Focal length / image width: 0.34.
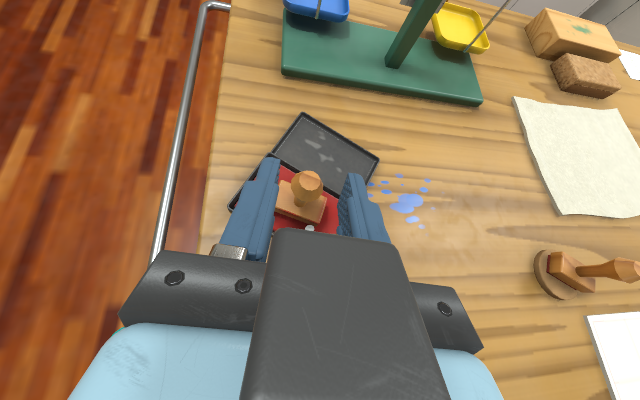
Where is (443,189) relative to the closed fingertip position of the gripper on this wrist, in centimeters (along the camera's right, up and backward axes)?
(16.2, 0.2, -14.3)

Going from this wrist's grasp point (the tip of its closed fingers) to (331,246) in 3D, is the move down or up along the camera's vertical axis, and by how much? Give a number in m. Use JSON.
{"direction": "down", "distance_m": 0.021}

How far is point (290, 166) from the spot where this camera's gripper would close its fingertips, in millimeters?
95

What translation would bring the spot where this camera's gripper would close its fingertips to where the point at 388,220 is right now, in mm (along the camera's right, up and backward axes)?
(84, -34, -111)

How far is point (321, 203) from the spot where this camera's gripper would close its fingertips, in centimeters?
6.6

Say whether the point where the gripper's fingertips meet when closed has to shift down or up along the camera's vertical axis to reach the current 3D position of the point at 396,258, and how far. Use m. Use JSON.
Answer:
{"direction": "down", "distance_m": 0.025}

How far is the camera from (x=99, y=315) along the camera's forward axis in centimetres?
74.4

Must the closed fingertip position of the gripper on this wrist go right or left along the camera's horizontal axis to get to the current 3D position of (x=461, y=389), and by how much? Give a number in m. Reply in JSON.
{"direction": "right", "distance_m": 0.039}

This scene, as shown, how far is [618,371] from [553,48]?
51.0 cm

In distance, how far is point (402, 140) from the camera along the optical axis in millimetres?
312

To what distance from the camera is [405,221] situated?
0.27m

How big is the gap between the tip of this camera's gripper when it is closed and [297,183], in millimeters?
19

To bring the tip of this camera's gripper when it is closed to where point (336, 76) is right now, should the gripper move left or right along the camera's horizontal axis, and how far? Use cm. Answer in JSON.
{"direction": "right", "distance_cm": 2.7}

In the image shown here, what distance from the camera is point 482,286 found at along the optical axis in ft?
0.88

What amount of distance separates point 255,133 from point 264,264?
0.22 metres

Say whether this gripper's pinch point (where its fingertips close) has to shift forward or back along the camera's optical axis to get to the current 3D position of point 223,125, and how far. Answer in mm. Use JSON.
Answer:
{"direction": "forward", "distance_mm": 102}

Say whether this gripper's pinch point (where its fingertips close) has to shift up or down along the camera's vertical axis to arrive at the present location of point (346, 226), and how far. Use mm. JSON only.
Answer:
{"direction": "down", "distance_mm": 26}

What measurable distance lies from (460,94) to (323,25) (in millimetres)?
217

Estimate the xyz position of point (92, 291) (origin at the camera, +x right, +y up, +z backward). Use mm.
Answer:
(-726, -292, -759)

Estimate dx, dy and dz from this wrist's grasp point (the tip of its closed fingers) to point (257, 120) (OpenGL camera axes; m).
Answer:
(-0.065, 0.080, -0.114)
